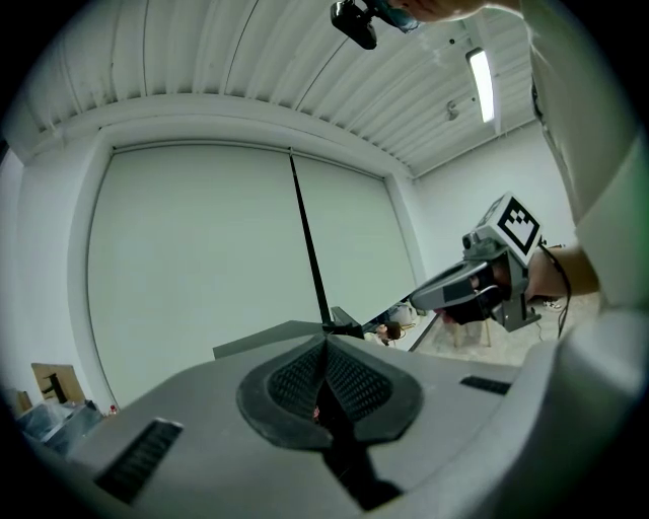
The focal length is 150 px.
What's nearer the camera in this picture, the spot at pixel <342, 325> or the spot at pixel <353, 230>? The spot at pixel <342, 325>
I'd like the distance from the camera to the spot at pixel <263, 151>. Around 1.30m
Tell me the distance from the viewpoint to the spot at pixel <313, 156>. Around 1.62m
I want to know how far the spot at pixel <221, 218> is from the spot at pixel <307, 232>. Around 0.73m
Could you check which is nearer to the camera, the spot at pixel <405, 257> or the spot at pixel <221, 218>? The spot at pixel <221, 218>
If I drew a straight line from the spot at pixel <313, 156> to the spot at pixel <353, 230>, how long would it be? Around 1.01m
